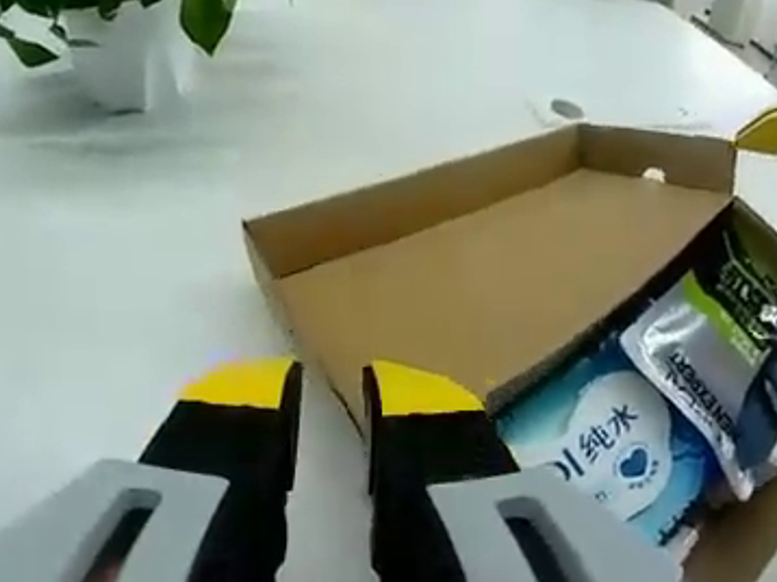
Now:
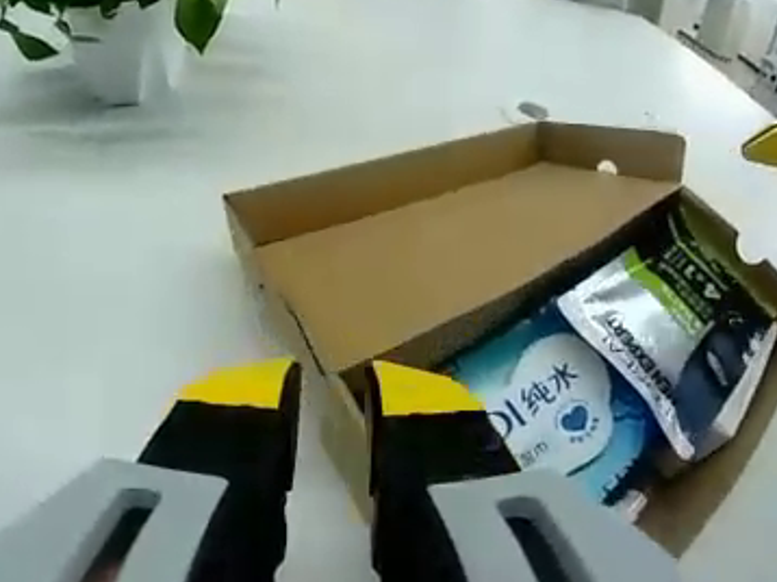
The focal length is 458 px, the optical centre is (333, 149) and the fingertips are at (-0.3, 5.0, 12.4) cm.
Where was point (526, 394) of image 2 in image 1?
[584, 440]
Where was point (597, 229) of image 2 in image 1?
[659, 253]
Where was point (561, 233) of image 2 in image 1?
[613, 255]
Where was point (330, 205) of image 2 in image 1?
[359, 227]
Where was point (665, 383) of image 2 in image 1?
[725, 419]
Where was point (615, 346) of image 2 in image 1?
[678, 384]
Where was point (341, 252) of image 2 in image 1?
[373, 279]
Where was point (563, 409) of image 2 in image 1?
[622, 454]
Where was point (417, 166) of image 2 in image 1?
[453, 179]
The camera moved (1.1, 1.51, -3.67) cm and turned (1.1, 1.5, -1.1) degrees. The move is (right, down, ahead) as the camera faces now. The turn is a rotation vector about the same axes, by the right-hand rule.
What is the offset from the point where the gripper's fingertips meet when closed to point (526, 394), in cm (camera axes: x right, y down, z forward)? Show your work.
Match in image 1: (584, 440)
Lens distortion: too large to triangulate
Estimated depth ≈ 19.1 cm
Right of the camera ≈ 9.6 cm
Down from the camera ≈ 12.2 cm
From the fingertips = (right, down, depth) - fingertips = (9.6, 12.2, 19.1) - (-0.3, 5.0, 12.4) = (9.9, 7.2, 6.7) cm
Is that point where the fingertips would close? no
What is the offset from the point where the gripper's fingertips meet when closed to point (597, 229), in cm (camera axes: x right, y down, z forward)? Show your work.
Match in image 1: (659, 253)
Lens distortion: too large to triangulate
Estimated depth ≈ 23.9 cm
Right of the camera ≈ 15.9 cm
Down from the camera ≈ 4.8 cm
From the fingertips = (right, down, depth) - fingertips = (15.9, 4.8, 23.9) - (-0.3, 5.0, 12.4) = (16.2, -0.2, 11.5) cm
Is that point where the fingertips would close? no
